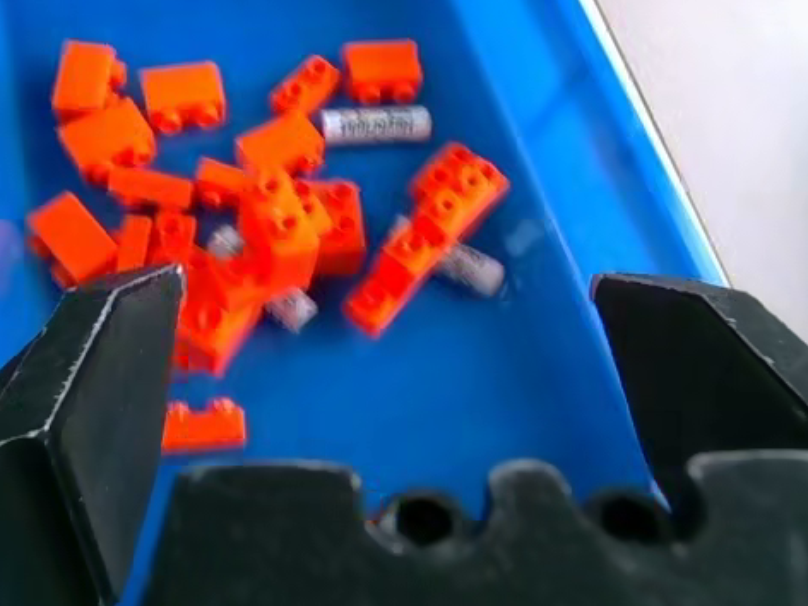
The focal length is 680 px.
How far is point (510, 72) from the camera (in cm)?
28.3
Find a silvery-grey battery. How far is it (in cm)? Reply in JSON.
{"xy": [392, 124], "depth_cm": 27.4}
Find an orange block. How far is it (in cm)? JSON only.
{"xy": [184, 95], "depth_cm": 26.1}
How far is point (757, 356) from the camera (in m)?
0.065
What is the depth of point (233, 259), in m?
0.233
